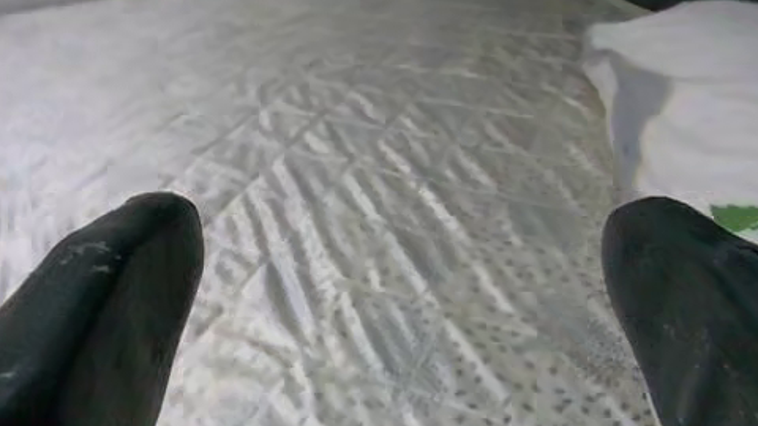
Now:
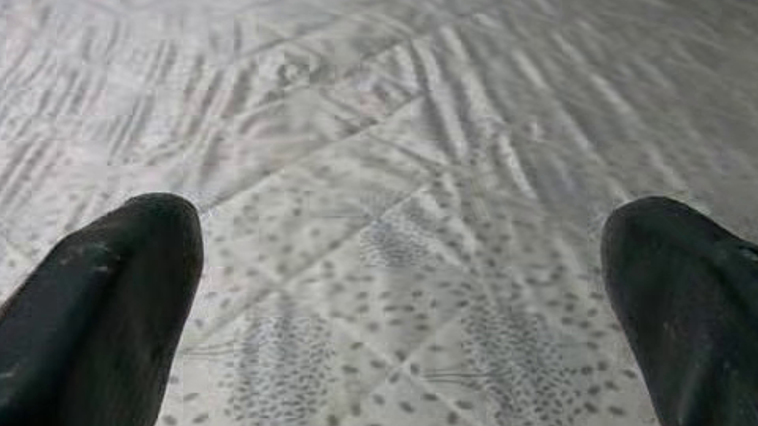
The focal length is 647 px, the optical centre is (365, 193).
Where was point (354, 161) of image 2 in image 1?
[207, 372]
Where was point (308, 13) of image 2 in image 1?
[140, 179]
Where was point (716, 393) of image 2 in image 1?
on the gripper
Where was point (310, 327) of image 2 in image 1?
out of view
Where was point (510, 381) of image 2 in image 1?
out of view
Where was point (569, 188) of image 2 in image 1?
[411, 344]
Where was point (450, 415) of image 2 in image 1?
out of view
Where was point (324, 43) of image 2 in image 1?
hidden
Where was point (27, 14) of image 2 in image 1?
out of view
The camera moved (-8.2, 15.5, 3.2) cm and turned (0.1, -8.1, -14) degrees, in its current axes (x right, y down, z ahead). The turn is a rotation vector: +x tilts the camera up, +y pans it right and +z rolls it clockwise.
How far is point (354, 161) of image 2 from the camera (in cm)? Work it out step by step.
Match in image 1: (207, 372)
Lens distortion: small
Without the rotation = (207, 372) rotated by (-0.1, 8.1, 14) degrees = (263, 337)
Disparity in y = 337 - 161 = 176 px
Pixels from centre = 337 - 193 = 144 px
Depth = (focal length * move down - pixels from centre * move ahead) / disparity = (647 * 15.5 - 144 * 3.2) / 176 = (10028.5 - 460.8) / 176 = 9567.7 / 176 = 54.4 cm
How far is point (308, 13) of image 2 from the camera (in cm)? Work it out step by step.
Match in image 1: (140, 179)
Lens distortion: small
Without the rotation = (140, 179) rotated by (-0.1, 8.1, 14) degrees = (247, 139)
Disparity in y = 139 - 13 = 126 px
Pixels from centre = 139 - 193 = -54 px
Depth = (focal length * move down - pixels from centre * move ahead) / disparity = (647 * 15.5 - (-54) * 3.2) / 126 = (10028.5 - (-172.8)) / 126 = 10201.3 / 126 = 81.0 cm
